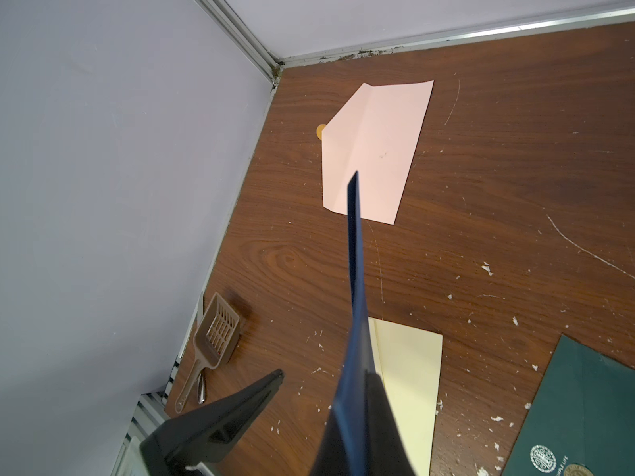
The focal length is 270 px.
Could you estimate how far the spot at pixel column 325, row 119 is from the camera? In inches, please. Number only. 21
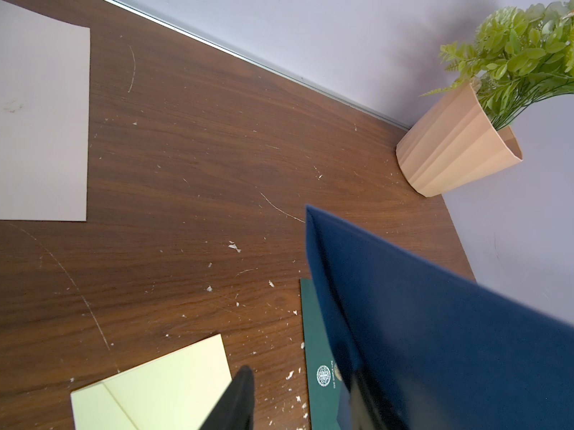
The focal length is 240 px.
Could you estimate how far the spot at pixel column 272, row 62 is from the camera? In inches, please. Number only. 18
